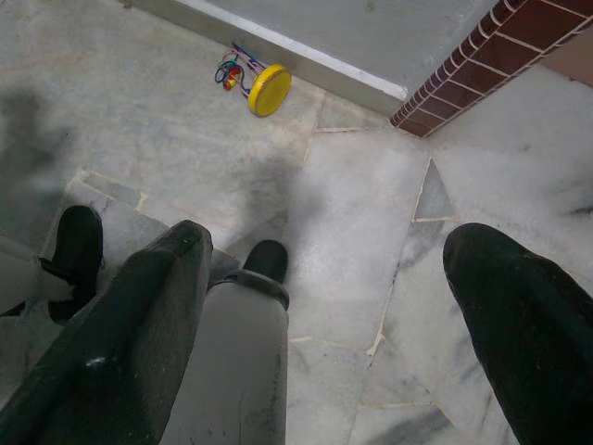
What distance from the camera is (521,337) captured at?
69 millimetres

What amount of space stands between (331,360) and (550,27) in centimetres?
52.9

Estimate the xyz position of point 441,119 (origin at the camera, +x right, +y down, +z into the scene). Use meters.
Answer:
(0.212, -0.144, 0.548)

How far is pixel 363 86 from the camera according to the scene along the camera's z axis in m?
0.574

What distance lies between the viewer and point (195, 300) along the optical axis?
90 mm

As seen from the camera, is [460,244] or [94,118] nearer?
[460,244]

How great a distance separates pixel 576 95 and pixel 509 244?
0.763 m

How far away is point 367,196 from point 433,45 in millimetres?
262

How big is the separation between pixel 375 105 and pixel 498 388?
59.0 cm

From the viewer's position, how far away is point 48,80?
2.096ft

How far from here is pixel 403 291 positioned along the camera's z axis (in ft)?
2.077

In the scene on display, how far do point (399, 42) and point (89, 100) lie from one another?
20.12 inches

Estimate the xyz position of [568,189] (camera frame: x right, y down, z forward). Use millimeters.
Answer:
(473, -49, 650)

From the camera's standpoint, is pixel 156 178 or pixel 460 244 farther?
pixel 156 178

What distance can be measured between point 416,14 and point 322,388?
0.558 m

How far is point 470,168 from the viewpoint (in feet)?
2.119

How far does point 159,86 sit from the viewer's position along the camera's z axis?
640 millimetres

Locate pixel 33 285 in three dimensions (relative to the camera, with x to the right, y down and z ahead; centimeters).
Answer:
(-35.6, 9.2, 50.9)

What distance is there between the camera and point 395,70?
0.520 metres

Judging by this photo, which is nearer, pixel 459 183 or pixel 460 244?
pixel 460 244

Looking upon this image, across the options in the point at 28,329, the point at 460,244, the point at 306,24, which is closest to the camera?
the point at 460,244

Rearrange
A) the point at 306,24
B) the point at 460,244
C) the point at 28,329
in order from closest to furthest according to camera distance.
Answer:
the point at 460,244
the point at 306,24
the point at 28,329

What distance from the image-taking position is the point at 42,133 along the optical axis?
2.080 feet
